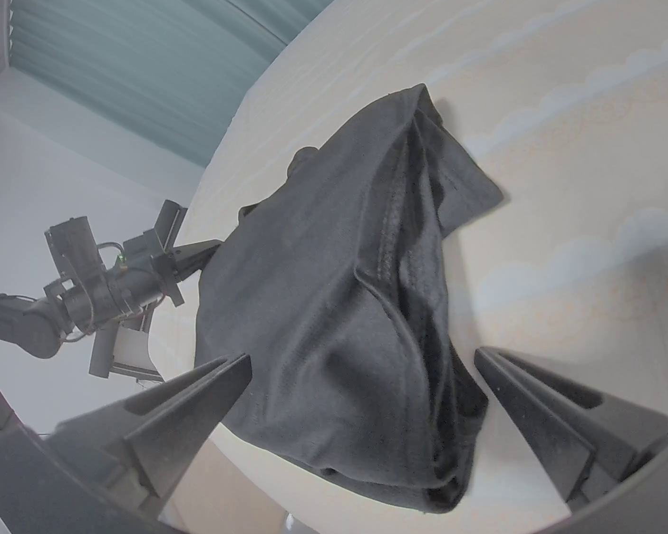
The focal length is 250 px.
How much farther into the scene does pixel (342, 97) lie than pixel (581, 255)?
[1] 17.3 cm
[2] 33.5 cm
1
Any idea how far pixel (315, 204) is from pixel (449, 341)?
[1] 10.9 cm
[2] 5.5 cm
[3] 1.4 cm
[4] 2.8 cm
1
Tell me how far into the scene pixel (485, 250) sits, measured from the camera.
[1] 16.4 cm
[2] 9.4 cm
2
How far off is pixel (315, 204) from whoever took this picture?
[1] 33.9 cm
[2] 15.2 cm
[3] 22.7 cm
2
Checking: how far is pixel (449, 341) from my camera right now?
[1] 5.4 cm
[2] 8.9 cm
2
